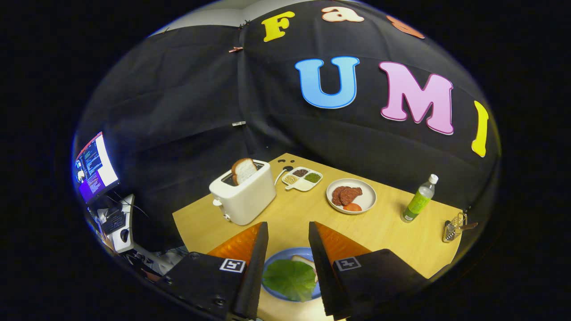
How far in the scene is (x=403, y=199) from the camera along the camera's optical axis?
448 mm

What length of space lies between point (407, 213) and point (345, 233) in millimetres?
230

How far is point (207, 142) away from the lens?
89.8 centimetres

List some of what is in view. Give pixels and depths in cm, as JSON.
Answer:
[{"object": "bread slice", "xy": [243, 170], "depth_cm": 43.7}, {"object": "blue plate", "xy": [283, 254], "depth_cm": 31.1}]

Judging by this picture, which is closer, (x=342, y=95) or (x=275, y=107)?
(x=342, y=95)

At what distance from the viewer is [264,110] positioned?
927 mm

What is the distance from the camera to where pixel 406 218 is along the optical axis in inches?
13.47

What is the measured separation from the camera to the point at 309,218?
1.503 ft

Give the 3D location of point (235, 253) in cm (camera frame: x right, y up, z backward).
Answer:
(-3.8, -7.1, -8.1)

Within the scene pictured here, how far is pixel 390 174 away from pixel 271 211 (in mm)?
561

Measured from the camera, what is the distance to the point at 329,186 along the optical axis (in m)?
0.550

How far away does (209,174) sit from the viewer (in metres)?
0.969

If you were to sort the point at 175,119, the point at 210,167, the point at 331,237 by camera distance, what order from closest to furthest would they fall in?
the point at 331,237 → the point at 175,119 → the point at 210,167

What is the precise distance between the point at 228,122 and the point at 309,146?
0.619m

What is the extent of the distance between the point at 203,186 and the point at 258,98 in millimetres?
838

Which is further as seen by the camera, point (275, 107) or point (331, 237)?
point (275, 107)

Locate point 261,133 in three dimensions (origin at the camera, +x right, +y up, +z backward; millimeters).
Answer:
(-202, 278, -1027)

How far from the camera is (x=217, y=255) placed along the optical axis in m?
0.075
